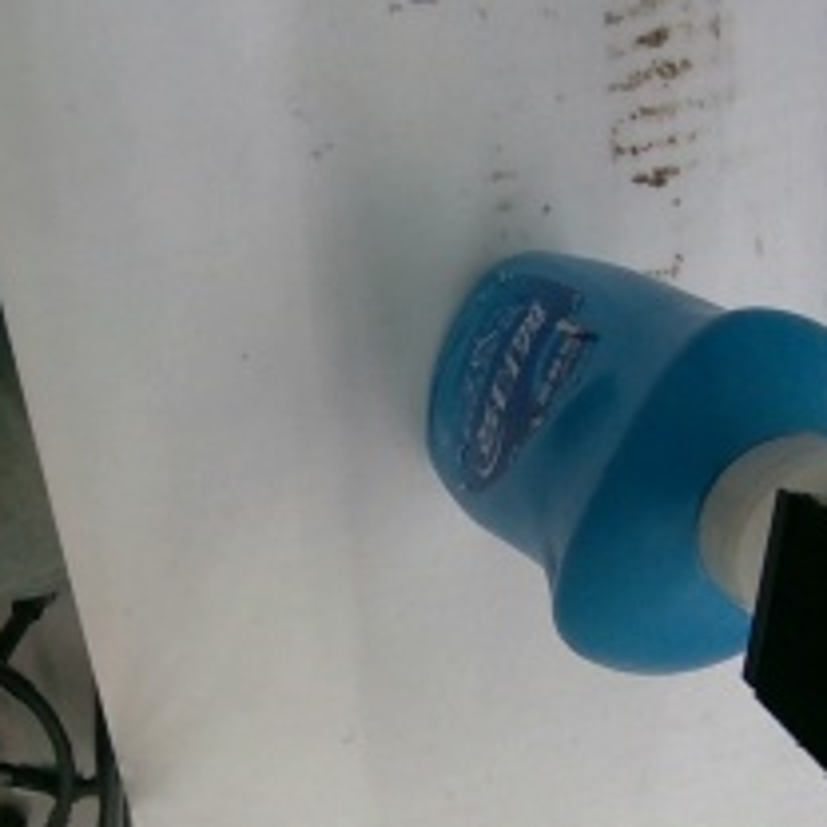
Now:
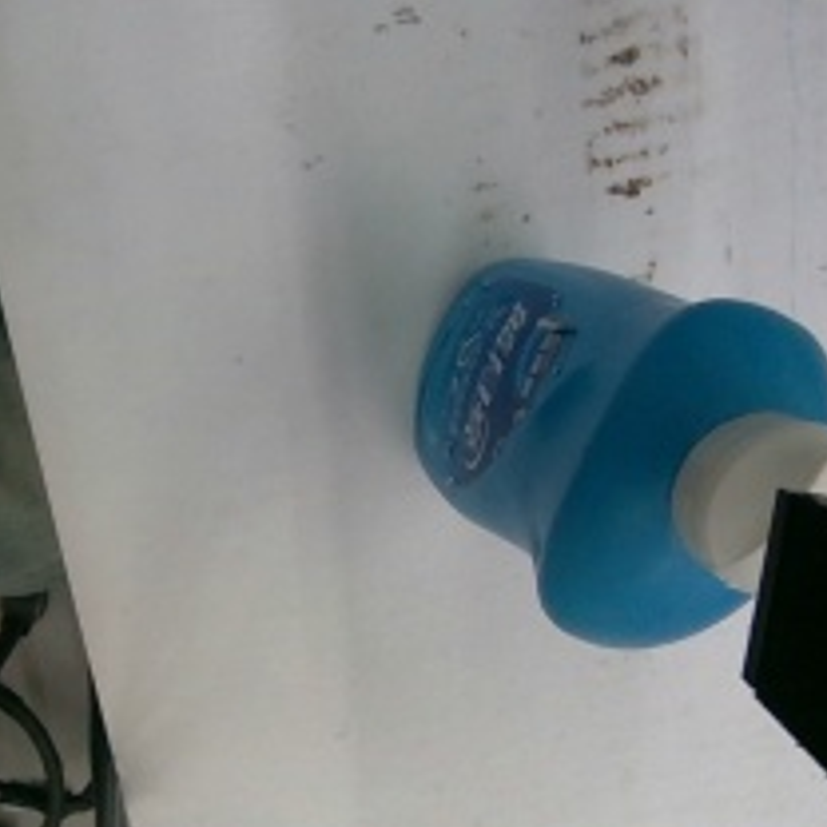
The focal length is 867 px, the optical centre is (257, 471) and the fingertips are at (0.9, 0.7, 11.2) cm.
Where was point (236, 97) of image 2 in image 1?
[243, 82]
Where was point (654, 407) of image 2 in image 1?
[681, 425]
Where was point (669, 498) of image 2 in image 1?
[696, 526]
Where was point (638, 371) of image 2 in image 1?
[664, 385]
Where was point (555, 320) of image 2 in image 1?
[575, 323]
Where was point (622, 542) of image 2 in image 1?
[643, 568]
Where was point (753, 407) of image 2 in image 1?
[790, 428]
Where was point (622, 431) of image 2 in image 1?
[645, 450]
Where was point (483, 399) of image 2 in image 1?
[498, 403]
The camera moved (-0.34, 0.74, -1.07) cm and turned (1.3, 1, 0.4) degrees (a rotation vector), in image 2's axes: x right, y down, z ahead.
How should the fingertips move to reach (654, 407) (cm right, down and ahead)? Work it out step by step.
Same point in image 1: (681, 425)
Lens distortion: small
With the camera's turn undone = (681, 425) rotated by (-1.3, -1, -0.4) degrees = (662, 442)
Parallax in y = 442 − 407 = 35 px
Pixels from centre = 442 − 471 = -29 px
Depth = (focal length × move down − pixels from centre × move ahead) / parallax = (867 × 0.74 − (-29) × (-1.07)) / 35 = (641.58 − 31.03) / 35 = 610.55 / 35 = 17.4 cm
Right of the camera = (x − centre x) × depth / focal length = (654 − 257) × 17.4 / 867 = 8.0 cm
Down from the camera = (y − centre y) × depth / focal length = (407 − 471) × 17.4 / 867 = -1.3 cm
From the fingertips = (right, down, depth) − fingertips = (8.0, -1.3, 17.4) − (0.9, 0.7, 11.2) = (7.1, -2.0, 6.2) cm
Between the fingers? no
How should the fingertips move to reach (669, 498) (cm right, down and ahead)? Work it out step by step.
Same point in image 1: (696, 526)
Lens distortion: small
With the camera's turn undone = (696, 526) rotated by (-1.3, -1, -0.4) degrees = (678, 542)
Parallax in y = 542 − 498 = 44 px
Pixels from centre = 542 − 471 = 71 px
Depth = (focal length × move down − pixels from centre × move ahead) / parallax = (867 × 0.74 − 71 × (-1.07)) / 44 = (641.58 − (-75.97)) / 44 = 717.55 / 44 = 16.3 cm
Right of the camera = (x − centre x) × depth / focal length = (669 − 257) × 16.3 / 867 = 7.7 cm
Down from the camera = (y − centre y) × depth / focal length = (498 − 471) × 16.3 / 867 = 0.5 cm
From the fingertips = (right, down, depth) − fingertips = (7.7, 0.5, 16.3) − (0.9, 0.7, 11.2) = (6.8, -0.2, 5.1) cm
Between the fingers? no
